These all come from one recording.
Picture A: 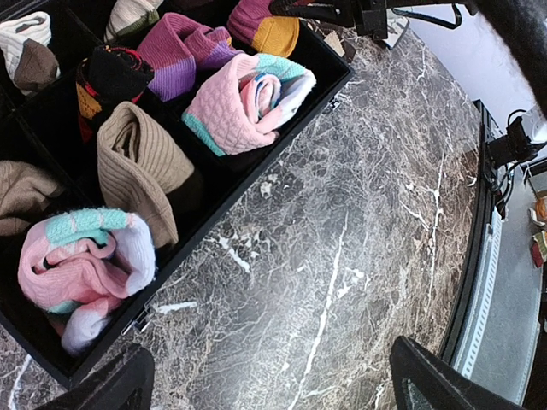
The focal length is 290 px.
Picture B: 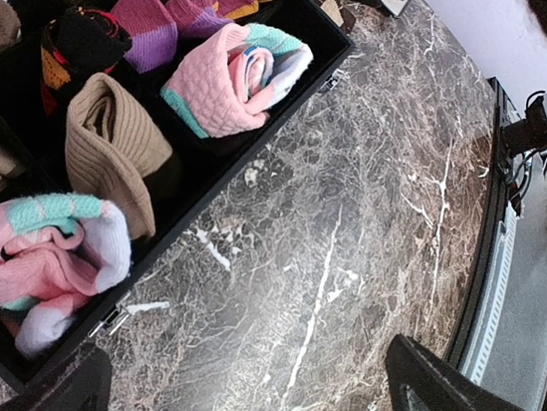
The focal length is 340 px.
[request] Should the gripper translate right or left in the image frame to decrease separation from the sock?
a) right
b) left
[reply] b) left
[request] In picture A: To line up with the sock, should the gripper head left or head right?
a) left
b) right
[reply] a) left
